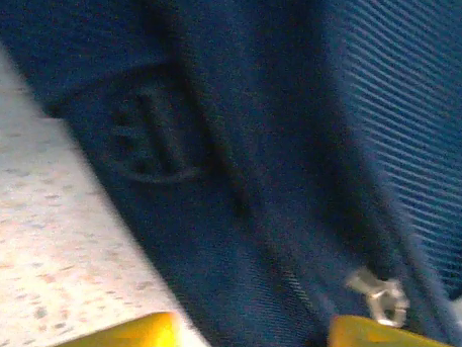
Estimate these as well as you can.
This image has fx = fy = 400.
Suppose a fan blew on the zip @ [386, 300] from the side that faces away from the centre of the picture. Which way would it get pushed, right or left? left
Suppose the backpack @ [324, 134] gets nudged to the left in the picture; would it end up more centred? yes
